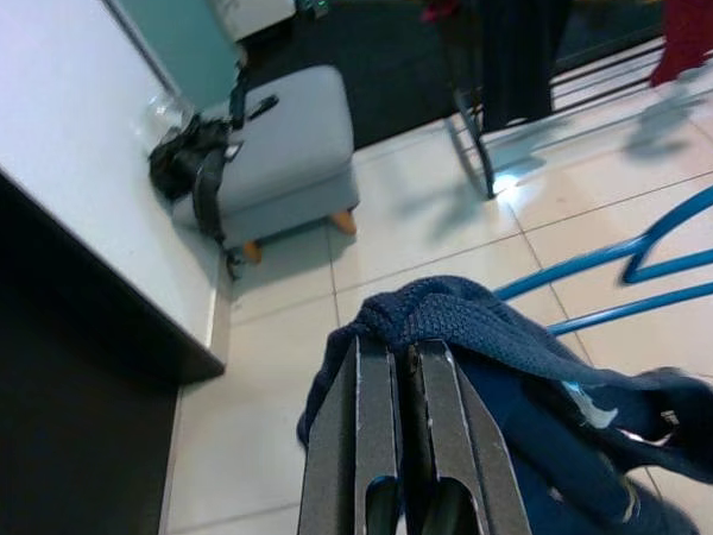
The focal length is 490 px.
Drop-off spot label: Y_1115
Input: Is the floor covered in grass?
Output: No, it's tiled.
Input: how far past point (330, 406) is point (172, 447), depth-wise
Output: approximately 101.8 centimetres
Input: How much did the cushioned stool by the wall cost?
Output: I can't tell the stool's price from a photo.
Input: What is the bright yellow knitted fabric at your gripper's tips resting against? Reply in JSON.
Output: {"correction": "The knitted fabric at the gripper's tips is dark blue, not yellow."}
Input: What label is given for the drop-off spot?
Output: Y_1115
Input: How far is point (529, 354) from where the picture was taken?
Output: approximately 10.9 centimetres
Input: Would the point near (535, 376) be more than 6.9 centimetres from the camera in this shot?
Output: yep
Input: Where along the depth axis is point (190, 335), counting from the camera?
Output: approximately 112.5 centimetres
